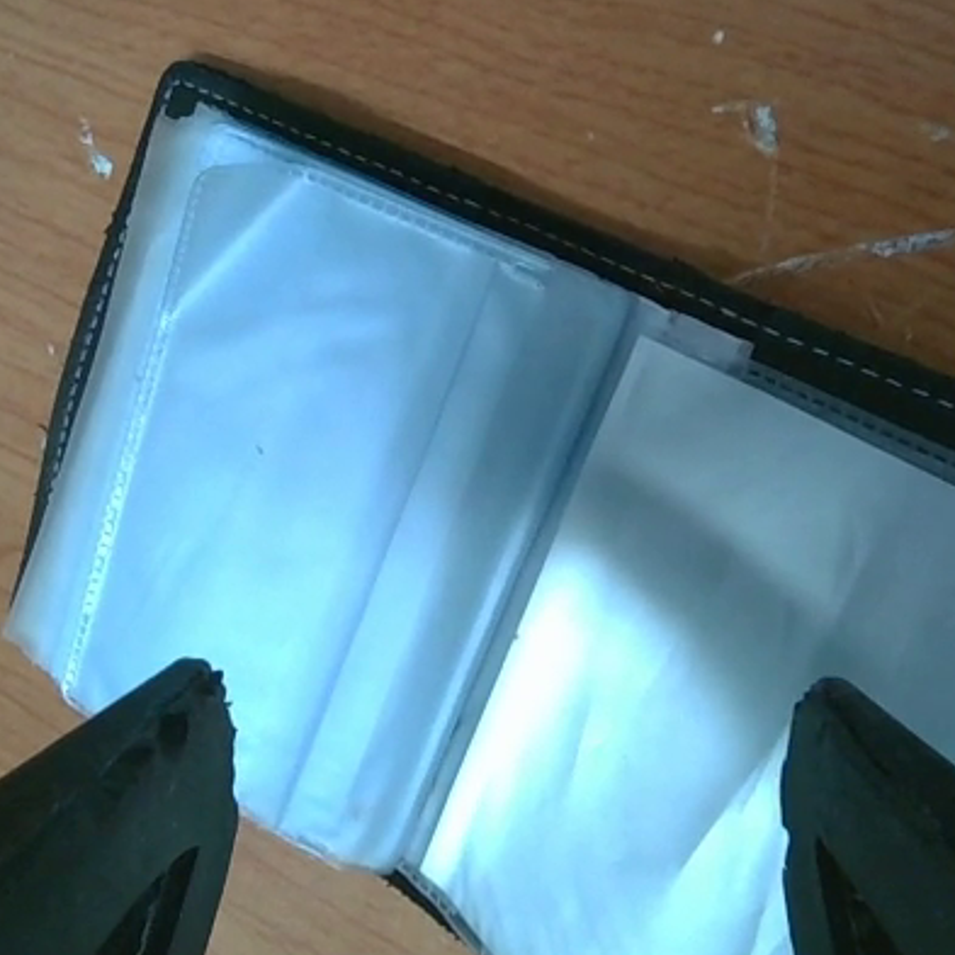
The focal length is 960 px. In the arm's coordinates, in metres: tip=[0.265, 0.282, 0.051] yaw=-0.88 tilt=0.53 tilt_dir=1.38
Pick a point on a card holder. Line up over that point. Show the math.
Card holder: at (518, 516)
Going straight down, the gripper lands at: (600, 617)
Offset right in the picture ~ -0.012 m
Offset up in the picture ~ 0.012 m
Picture right, in the arm's axes = (cos(yaw), sin(yaw)) = (cos(-0.88), sin(-0.88)) = (0.637, -0.771)
Picture up, in the arm's axes = (-sin(yaw), cos(yaw)) = (0.771, 0.637)
Move = offset right * picture right + offset up * picture up = -0.012 * (0.637, -0.771) + 0.012 * (0.771, 0.637) = (0.002, 0.017) m
Goal = tip + move = (0.265, 0.282) + (0.002, 0.017) = (0.267, 0.299) m
Length of the move = sqrt(0.002**2 + 0.017**2) = 0.017 m
Lined up before moving (within 0.02 m)? 0.017 < 0.02, so yes
